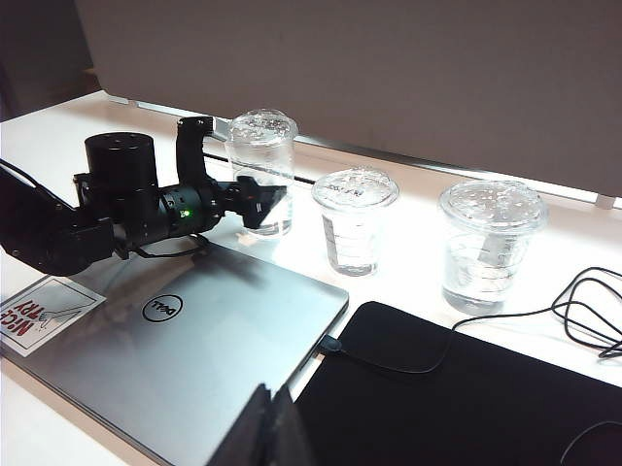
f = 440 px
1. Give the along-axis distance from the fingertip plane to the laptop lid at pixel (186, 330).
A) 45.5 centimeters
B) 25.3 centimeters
B
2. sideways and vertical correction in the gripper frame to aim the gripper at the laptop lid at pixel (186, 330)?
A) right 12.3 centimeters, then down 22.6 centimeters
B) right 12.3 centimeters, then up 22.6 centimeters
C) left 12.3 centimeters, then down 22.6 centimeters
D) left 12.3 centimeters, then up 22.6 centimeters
C
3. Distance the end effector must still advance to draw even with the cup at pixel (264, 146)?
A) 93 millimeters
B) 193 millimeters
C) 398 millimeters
C
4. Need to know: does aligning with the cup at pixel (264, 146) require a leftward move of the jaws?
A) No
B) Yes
B
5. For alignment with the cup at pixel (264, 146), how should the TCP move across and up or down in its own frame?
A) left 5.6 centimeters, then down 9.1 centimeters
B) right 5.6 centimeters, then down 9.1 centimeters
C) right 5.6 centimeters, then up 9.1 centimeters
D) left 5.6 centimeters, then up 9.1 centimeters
A
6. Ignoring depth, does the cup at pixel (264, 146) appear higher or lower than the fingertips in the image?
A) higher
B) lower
A
